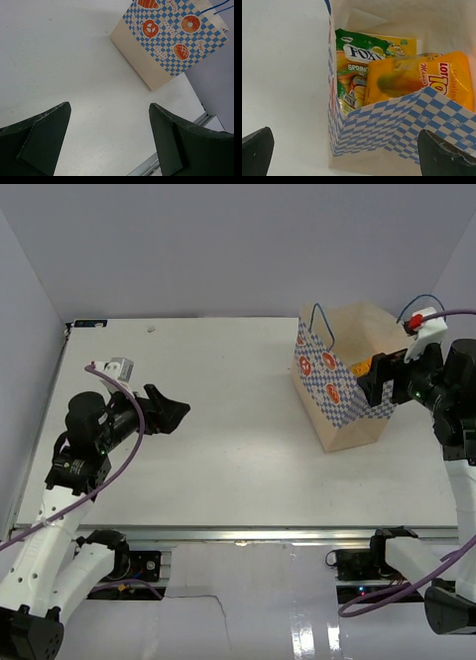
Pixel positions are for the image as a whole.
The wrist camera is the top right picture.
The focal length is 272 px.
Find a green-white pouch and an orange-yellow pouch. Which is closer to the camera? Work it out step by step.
Green-white pouch: at (363, 48), depth ~ 46.2 cm
Orange-yellow pouch: at (422, 79), depth ~ 38.3 cm
Compare the depths: 38.3 < 46.2
Closer to the camera: orange-yellow pouch
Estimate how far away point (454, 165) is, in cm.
9.6
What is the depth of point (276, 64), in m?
0.533
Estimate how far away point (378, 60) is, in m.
0.427
